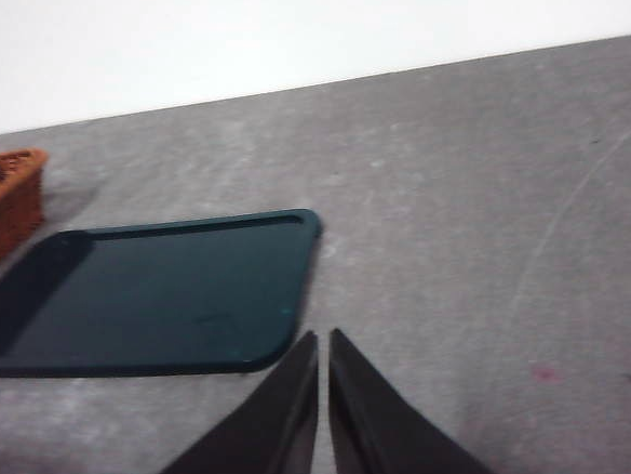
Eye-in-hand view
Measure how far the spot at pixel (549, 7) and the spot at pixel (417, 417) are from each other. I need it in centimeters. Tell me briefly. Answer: About 67.7 centimetres apart.
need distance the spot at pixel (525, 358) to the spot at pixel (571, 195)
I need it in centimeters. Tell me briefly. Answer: Approximately 16.3 centimetres.
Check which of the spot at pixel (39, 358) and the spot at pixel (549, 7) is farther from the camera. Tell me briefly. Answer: The spot at pixel (549, 7) sits farther back.
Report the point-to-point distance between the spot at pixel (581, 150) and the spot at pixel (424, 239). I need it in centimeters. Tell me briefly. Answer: My estimate is 17.1 centimetres.
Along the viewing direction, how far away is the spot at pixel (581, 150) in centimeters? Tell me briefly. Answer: The camera is 40.6 centimetres from the spot at pixel (581, 150).
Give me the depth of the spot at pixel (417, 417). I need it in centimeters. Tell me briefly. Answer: Maybe 8.1 centimetres.
